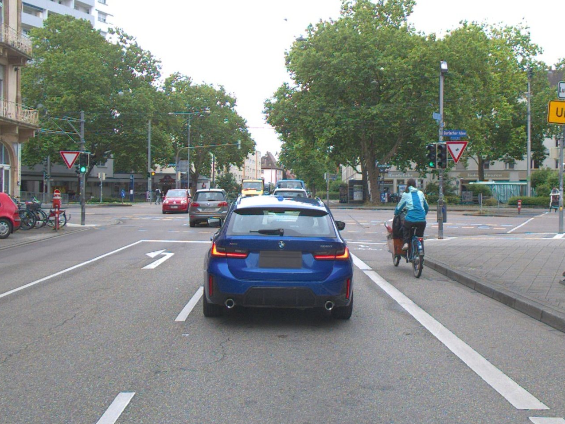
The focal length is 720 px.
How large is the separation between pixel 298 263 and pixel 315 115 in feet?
193

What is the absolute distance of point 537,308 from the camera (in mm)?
9368

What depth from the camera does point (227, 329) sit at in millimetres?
8047

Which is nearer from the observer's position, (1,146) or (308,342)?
(308,342)

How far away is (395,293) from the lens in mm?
11190

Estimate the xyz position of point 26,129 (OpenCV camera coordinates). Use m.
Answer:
(-13.76, -4.24, 38.81)

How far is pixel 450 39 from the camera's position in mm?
66021

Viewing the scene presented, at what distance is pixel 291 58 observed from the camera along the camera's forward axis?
230ft

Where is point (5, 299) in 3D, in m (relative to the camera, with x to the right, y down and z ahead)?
(-4.10, 1.23, 10.74)

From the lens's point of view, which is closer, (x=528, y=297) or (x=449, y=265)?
(x=528, y=297)

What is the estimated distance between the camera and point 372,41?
213ft

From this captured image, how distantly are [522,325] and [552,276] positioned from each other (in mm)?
3910

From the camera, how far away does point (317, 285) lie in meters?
7.71

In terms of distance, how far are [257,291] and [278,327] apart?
541 mm

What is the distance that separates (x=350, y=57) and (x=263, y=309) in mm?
58417

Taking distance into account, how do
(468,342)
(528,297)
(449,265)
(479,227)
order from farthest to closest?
(479,227) → (449,265) → (528,297) → (468,342)

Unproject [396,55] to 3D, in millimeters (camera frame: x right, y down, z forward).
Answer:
(10551, -13813, 65726)

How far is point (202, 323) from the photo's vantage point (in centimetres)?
839

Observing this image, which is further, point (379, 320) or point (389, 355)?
point (379, 320)

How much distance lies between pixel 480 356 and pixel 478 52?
62319 millimetres

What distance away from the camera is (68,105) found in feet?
261

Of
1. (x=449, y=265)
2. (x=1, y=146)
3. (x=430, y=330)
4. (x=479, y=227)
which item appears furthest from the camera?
(x=1, y=146)

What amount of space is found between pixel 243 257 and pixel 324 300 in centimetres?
98
